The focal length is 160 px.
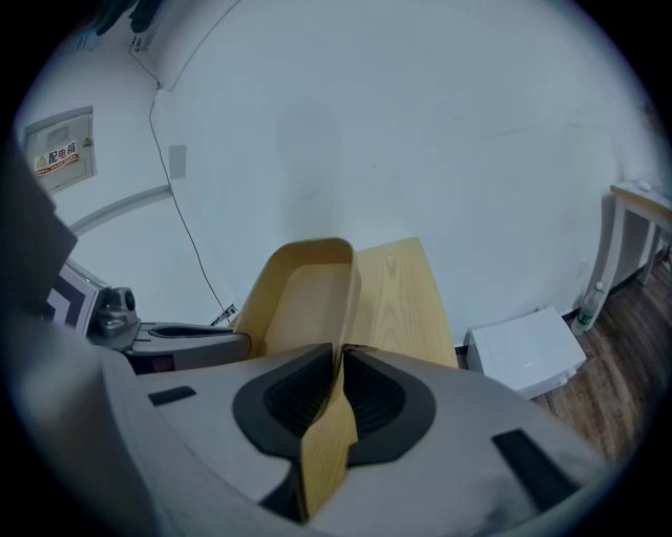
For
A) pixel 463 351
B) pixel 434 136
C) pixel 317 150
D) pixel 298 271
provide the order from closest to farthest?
pixel 298 271
pixel 434 136
pixel 317 150
pixel 463 351

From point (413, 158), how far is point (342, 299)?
17.15 inches

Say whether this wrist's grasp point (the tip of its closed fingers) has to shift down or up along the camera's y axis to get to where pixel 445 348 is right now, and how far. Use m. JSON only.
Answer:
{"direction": "down", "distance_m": 0.053}

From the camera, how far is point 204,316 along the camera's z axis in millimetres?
712

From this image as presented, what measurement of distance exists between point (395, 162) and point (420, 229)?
0.21m

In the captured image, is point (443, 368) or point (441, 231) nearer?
point (443, 368)

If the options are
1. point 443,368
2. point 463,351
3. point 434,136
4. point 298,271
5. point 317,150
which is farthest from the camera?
point 463,351

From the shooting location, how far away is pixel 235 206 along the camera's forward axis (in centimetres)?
62.9

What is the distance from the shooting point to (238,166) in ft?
1.73

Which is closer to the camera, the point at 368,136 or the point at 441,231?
the point at 368,136

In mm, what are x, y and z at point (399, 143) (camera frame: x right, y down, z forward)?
(171, -336, 349)

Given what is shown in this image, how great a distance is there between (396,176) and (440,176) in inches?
4.90

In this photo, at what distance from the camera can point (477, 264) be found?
42.8cm

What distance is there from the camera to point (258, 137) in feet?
1.47

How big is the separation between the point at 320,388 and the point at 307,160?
1.841ft

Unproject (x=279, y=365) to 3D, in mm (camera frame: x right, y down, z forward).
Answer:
(-28, 50, 70)

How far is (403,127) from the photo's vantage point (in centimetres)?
32.4

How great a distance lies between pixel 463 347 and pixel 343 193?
2.801 ft

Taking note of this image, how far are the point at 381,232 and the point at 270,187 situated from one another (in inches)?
17.27

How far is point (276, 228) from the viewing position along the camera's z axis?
0.62 metres

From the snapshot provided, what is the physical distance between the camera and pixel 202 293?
2.387ft

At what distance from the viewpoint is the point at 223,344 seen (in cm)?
10.4

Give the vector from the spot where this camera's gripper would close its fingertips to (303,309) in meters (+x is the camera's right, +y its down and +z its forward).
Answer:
(-0.028, -0.006, 0.058)

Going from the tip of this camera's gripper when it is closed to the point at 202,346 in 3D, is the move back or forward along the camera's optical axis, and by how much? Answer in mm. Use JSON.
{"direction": "back", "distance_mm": 20}

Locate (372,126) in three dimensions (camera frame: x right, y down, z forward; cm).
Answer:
(9.9, -38.7, 34.7)

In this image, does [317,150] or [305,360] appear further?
[317,150]

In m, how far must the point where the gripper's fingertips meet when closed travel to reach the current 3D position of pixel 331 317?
0.05
